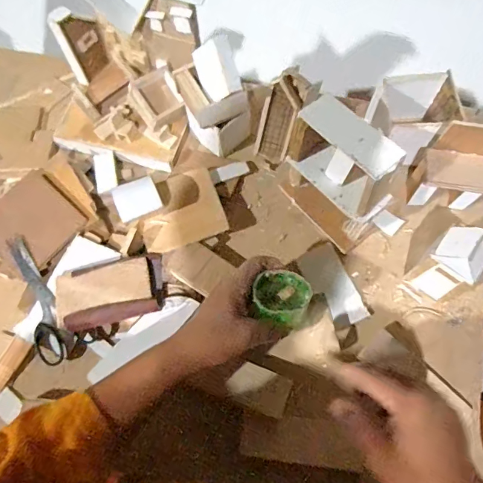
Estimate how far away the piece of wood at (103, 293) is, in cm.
47.8
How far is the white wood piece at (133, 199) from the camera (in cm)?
49.6
